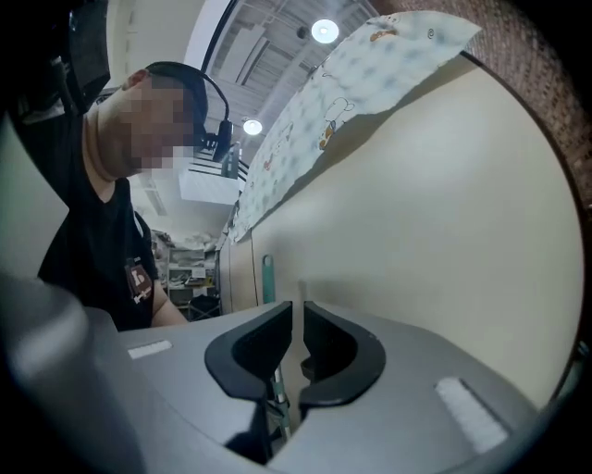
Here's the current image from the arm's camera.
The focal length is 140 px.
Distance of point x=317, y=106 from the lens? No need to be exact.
28 cm
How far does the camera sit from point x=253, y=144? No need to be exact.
409 cm
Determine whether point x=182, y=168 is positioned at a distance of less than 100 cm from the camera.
no
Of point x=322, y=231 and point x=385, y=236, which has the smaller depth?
point x=385, y=236
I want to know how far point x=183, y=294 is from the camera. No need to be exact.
236 cm
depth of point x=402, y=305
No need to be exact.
15 cm
